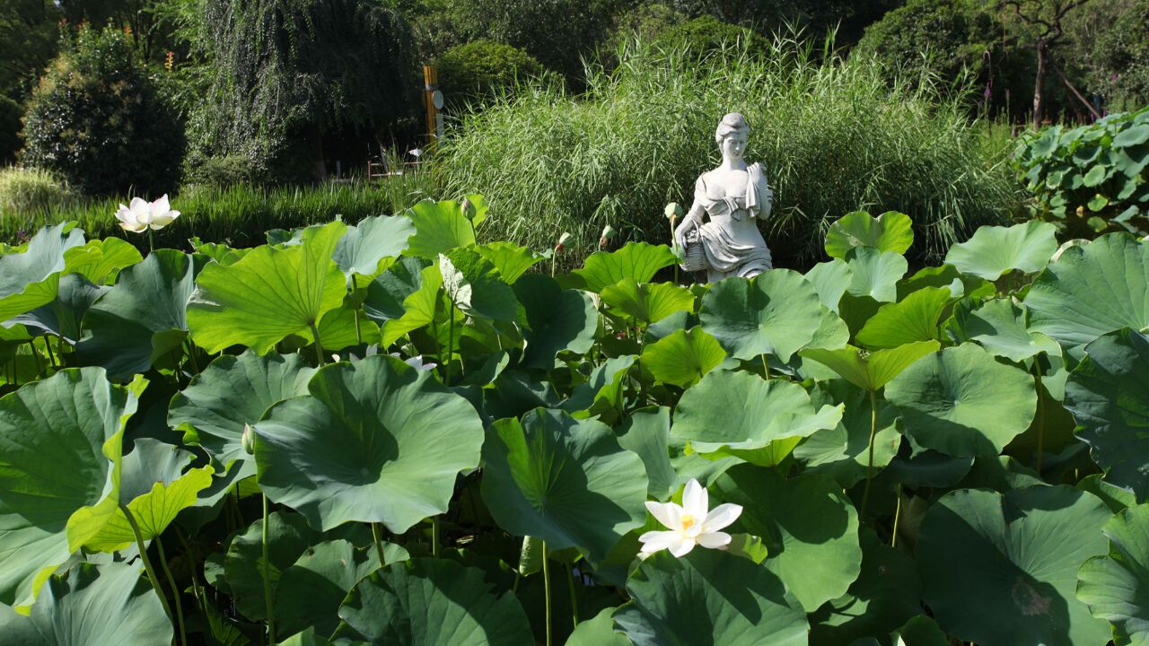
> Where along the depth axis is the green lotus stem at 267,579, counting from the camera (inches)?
95.8
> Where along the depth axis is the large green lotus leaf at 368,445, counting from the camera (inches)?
97.7
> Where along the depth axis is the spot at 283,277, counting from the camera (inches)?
104.7
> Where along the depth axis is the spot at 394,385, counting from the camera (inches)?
98.0
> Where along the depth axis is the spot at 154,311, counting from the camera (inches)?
113.0
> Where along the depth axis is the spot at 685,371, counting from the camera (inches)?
111.9
